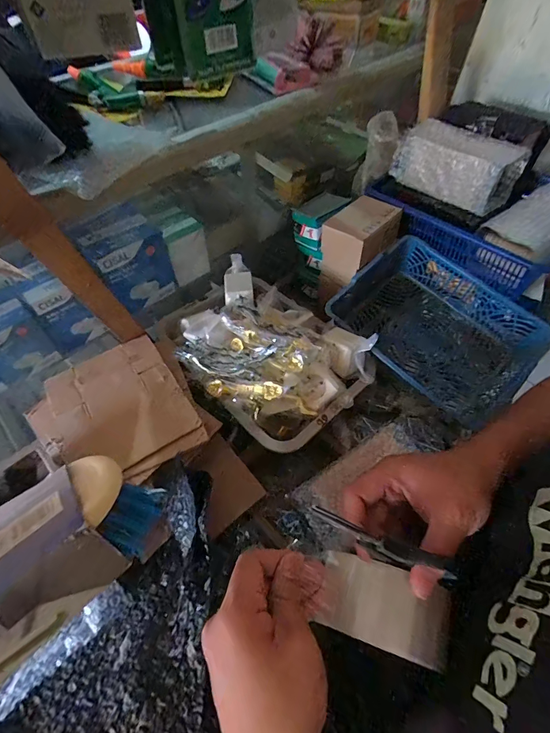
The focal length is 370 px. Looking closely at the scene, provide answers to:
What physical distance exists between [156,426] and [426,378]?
0.437 meters

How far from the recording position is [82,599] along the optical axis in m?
0.176

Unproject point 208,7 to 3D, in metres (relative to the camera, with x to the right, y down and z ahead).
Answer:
(-0.070, -0.374, 0.369)

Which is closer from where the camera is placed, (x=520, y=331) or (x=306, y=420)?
(x=306, y=420)

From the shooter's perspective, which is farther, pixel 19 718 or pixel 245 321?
pixel 245 321

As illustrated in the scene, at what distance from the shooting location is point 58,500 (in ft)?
0.575

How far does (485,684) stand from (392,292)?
595mm

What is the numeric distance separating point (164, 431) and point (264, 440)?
0.132m

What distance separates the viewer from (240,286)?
0.619m

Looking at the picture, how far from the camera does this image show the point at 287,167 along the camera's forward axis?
677 mm

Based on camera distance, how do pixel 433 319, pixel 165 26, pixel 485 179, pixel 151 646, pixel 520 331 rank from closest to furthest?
pixel 151 646 → pixel 165 26 → pixel 485 179 → pixel 520 331 → pixel 433 319

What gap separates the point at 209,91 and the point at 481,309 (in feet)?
1.869

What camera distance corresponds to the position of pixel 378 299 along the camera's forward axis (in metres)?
0.687

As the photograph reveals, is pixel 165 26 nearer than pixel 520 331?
Yes

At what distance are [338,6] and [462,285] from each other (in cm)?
54.8

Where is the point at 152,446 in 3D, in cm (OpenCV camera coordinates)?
(-15.3, 9.9, 46.2)

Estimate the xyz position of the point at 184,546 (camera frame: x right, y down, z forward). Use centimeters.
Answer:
(-9.8, 19.4, 40.6)

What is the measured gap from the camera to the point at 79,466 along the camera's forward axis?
19.7cm

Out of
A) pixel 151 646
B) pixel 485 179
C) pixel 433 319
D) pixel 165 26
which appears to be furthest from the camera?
pixel 433 319

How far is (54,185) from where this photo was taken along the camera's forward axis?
41.4 cm

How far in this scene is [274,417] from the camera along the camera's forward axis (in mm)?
529

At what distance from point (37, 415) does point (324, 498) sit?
0.407 m

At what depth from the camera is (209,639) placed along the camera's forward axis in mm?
216
